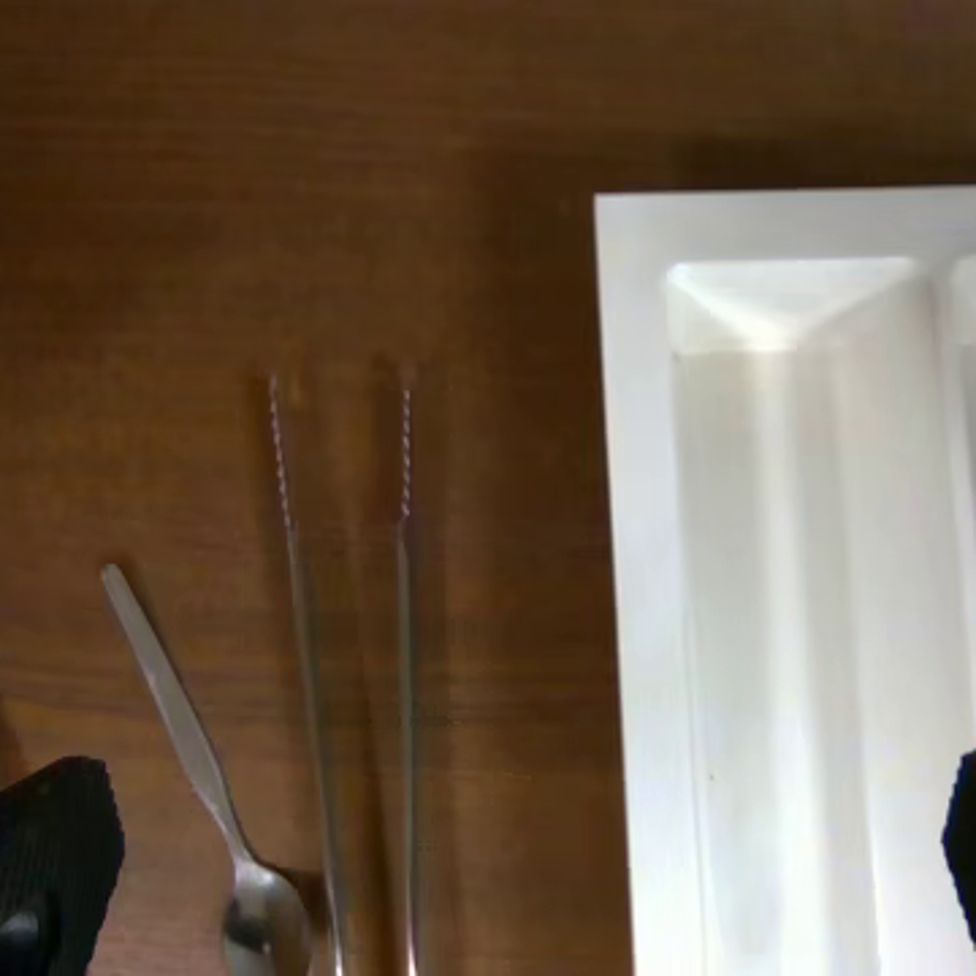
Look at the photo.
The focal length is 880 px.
L/R of the spoon at (269, 925) w.r.t. gripper ... left
fingertips to the thin utensil at (280, 435) (cm) ... 20.4
gripper line to the spoon at (269, 925), vertical (wrist cam) (cm; positive means down) ... 15.5
the spoon at (269, 925) offset from the jaw tips along pointing direction (cm) ... 10.3
